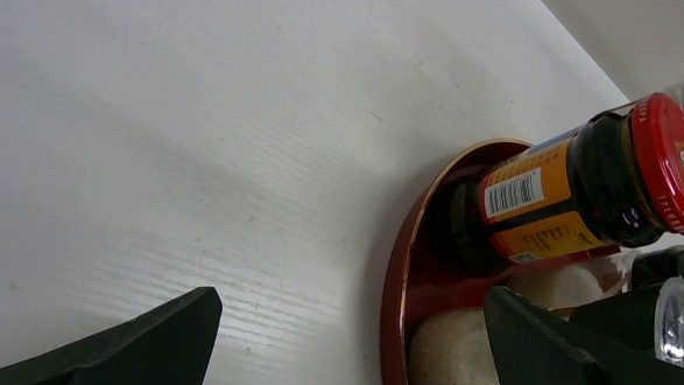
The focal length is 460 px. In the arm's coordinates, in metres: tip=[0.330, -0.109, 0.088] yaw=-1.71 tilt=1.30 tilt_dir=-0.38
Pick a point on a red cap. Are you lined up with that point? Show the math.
Red cap: pixel (671, 161)
Going straight down, the gripper lands at: (248, 326)
Gap right in the picture ≈ 0.117 m
Gap up in the picture ≈ 0.062 m
Picture right, in the arm's axes = (cos(yaw), sin(yaw)) = (cos(-1.71), sin(-1.71)) = (-0.139, -0.990)
Picture up, in the arm's axes = (-sin(yaw), cos(yaw)) = (0.990, -0.139)
Move = gap right × picture right + gap up × picture up = 0.117 × (-0.139, -0.990) + 0.062 × (0.990, -0.139) = (0.045, -0.124) m
New position = tip + move = (0.330, -0.109) + (0.045, -0.124) = (0.375, -0.233) m
Length of the move = √(0.045² + (-0.124)²) = 0.132 m
Lined up (within 0.02 m)? 0.132 ≥ 0.02, so no
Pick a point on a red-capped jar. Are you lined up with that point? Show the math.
Red-capped jar: pixel (622, 182)
Going straight down, the gripper lands at: (248, 326)
Gap right in the picture ≈ 0.108 m
Gap up in the picture ≈ 0.057 m
Picture right, in the arm's axes = (cos(yaw), sin(yaw)) = (cos(-1.71), sin(-1.71)) = (-0.139, -0.990)
Picture up, in the arm's axes = (-sin(yaw), cos(yaw)) = (0.990, -0.139)
Move = gap right × picture right + gap up × picture up = 0.108 × (-0.139, -0.990) + 0.057 × (0.990, -0.139) = (0.041, -0.115) m
New position = tip + move = (0.330, -0.109) + (0.041, -0.115) = (0.371, -0.224) m
Length of the move = √(0.041² + (-0.115)²) = 0.122 m
Lined up (within 0.02 m)? 0.122 ≥ 0.02, so no
